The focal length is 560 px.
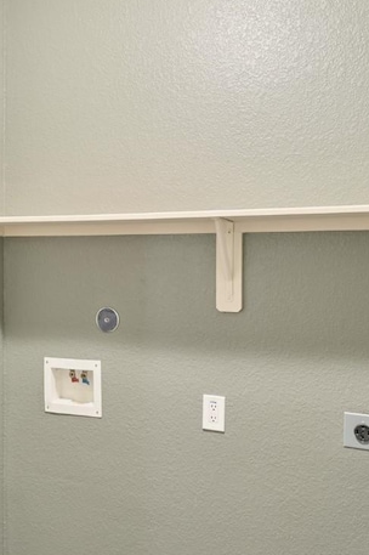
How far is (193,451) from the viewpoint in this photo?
1991mm

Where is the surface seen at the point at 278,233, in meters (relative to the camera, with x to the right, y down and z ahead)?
(0.30, -0.15, 1.89)

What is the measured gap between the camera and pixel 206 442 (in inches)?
77.8

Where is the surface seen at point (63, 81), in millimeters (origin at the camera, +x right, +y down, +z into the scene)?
(-474, -761, 2111)

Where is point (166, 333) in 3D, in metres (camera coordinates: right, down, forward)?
(-0.07, 0.20, 2.01)

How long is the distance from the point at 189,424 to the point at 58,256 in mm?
800

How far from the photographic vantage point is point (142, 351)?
80.3 inches

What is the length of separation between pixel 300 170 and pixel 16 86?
1.17 metres

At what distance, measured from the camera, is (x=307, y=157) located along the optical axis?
1.87 meters

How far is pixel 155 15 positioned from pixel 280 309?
1.13 metres

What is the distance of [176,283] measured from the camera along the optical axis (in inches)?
78.6

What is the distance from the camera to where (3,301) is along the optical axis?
2206 millimetres

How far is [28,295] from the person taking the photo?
2182 mm

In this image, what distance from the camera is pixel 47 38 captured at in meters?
2.12

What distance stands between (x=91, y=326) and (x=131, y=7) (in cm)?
119

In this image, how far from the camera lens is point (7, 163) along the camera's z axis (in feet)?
7.21

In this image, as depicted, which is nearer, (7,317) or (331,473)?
(331,473)

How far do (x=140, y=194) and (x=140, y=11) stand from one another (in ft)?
2.18

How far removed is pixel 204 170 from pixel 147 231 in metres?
0.29
